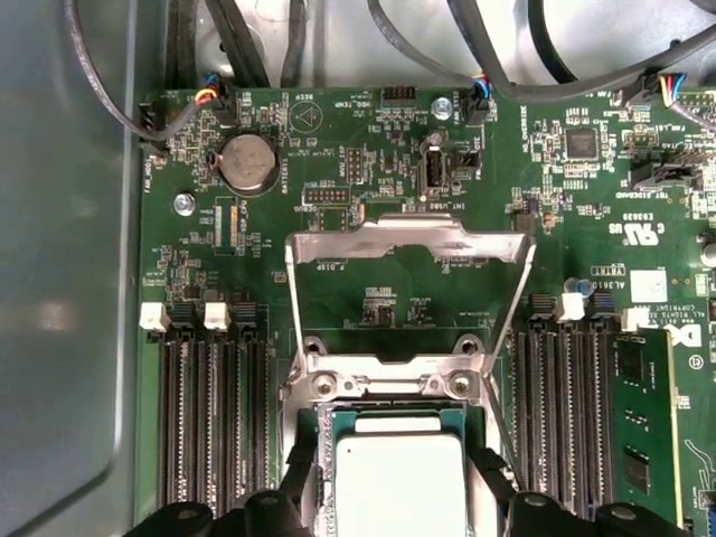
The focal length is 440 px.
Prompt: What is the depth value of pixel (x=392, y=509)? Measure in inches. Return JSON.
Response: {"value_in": 5.5}

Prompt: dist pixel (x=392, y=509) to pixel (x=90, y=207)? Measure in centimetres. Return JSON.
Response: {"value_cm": 13.4}

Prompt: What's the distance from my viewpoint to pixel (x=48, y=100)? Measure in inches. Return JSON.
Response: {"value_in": 4.6}

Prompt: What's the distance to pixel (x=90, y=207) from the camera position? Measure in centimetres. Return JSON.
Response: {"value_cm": 13.6}

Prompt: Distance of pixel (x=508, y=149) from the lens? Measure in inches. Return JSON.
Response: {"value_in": 6.4}

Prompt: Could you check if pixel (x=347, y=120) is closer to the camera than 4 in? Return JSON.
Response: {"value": false}

